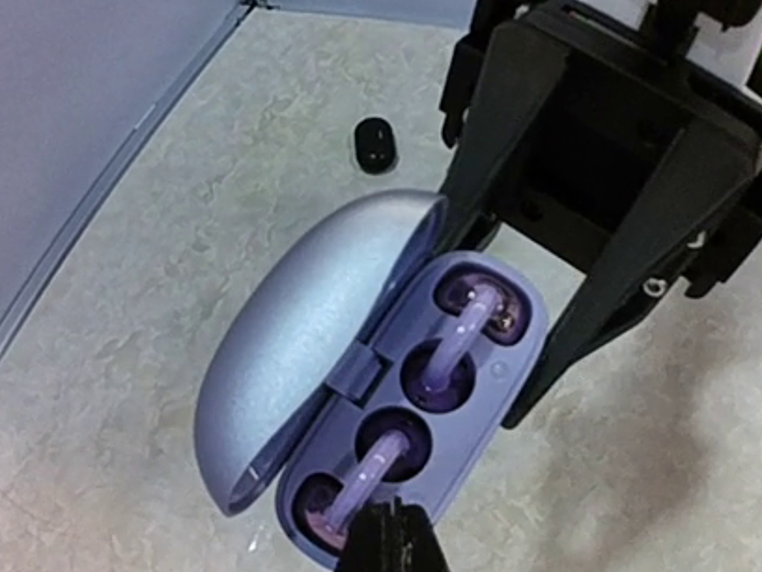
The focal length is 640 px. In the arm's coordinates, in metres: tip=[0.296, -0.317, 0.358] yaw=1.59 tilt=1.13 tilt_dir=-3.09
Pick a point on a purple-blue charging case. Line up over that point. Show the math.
Purple-blue charging case: at (322, 354)
Where the gripper would land: (390, 534)
Error right in the image ≈ -0.009 m
Error up in the image ≈ 0.022 m
Image right, in the arm's axes = (cos(yaw), sin(yaw)) = (cos(1.59), sin(1.59)) = (-0.019, 1.000)
Image up, in the arm's axes = (-sin(yaw), cos(yaw)) = (-1.000, -0.019)
Move = error right · image right + error up · image up = -0.009 · (-0.019, 1.000) + 0.022 · (-1.000, -0.019) = (-0.022, -0.009) m
Goal = tip + move = (0.296, -0.317) + (-0.022, -0.009) = (0.274, -0.326) m
Distance to move = √((-0.022)² + (-0.009)²) = 0.024 m
Already lined up (within 0.02 m)? 0.024 ≥ 0.02, so no
